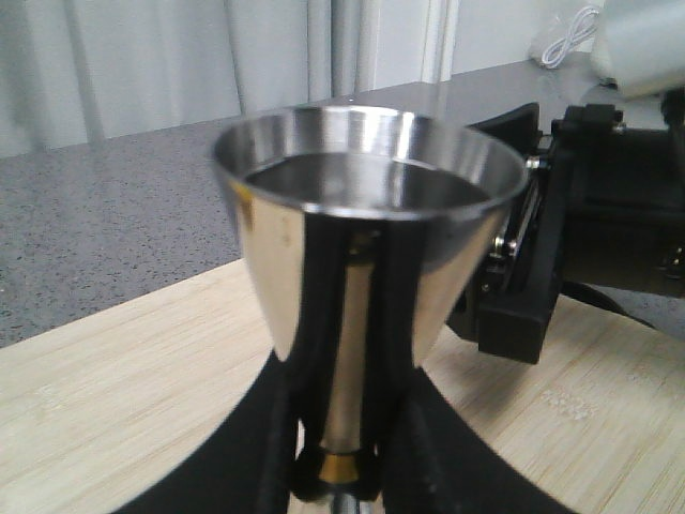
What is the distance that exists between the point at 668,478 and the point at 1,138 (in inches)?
22.32

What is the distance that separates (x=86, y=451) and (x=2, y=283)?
17.5 cm

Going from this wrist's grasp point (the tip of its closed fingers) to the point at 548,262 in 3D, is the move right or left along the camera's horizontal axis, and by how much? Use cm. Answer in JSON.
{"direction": "right", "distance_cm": 6.5}

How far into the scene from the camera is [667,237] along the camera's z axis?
185 millimetres

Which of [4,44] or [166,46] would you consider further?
[166,46]

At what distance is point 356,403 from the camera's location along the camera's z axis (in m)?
0.082

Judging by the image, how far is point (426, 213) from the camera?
0.061 m

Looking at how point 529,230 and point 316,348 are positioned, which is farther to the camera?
point 529,230

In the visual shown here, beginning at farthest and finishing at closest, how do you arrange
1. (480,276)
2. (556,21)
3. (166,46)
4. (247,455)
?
(556,21) > (166,46) > (480,276) > (247,455)

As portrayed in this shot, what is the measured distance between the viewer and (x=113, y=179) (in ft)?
1.550

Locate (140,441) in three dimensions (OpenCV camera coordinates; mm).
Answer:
(-78, 79, 205)

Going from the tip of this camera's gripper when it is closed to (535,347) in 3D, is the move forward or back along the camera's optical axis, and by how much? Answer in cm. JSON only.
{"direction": "forward", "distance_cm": 4.5}

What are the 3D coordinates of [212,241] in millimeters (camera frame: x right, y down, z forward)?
(-94, 4, 380)

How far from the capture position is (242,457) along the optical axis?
2.74 inches

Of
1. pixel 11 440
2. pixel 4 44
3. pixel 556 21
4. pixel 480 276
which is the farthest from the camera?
pixel 556 21

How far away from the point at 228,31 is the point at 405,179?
0.600 metres

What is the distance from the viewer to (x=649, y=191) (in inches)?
7.37

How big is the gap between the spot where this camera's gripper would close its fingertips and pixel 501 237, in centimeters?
8.4

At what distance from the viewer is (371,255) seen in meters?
0.063

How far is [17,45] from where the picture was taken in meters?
0.500

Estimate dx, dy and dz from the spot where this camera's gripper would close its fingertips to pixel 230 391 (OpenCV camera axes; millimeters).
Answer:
(-48, 34, 113)

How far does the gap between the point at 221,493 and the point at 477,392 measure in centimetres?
19.3

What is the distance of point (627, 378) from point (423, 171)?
206 mm

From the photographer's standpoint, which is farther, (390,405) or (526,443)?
(526,443)

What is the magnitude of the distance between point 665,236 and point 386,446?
0.503ft

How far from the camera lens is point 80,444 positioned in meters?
0.202

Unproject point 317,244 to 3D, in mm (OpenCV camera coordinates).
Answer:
(-3, 1, 63)
